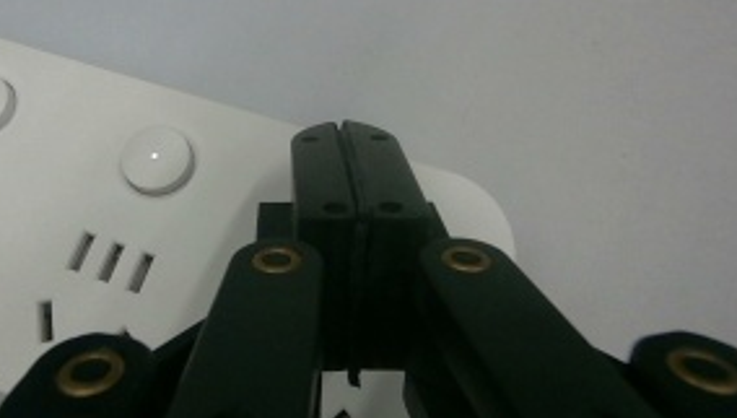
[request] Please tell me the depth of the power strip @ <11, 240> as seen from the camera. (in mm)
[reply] 103 mm.
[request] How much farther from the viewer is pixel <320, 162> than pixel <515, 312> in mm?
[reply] 29 mm.
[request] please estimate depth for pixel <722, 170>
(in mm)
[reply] 155 mm.
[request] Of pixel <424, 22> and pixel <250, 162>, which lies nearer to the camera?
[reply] Pixel <250, 162>.
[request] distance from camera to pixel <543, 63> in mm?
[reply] 162 mm.
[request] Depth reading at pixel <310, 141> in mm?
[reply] 106 mm.
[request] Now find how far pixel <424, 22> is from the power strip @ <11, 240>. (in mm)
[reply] 121 mm.
